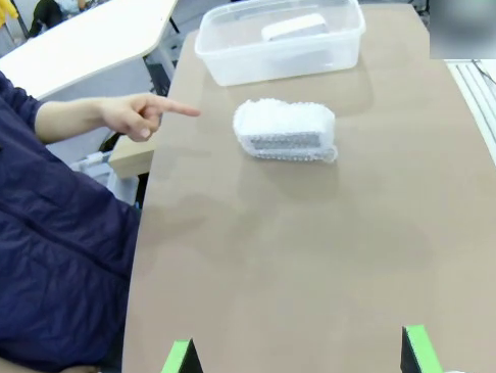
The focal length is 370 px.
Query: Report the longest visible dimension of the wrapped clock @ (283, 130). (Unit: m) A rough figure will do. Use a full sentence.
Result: Measured along its longest side, the wrapped clock @ (283, 130) is about 0.16 m.
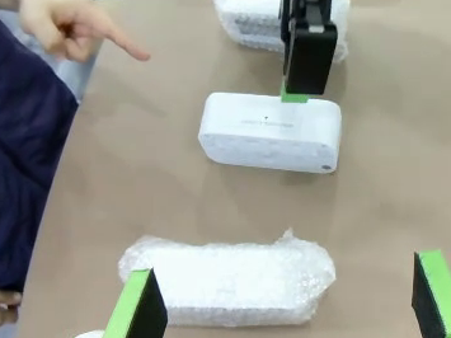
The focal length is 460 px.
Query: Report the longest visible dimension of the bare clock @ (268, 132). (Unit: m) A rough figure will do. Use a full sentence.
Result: Measured along its longest side, the bare clock @ (268, 132) is about 0.13 m.
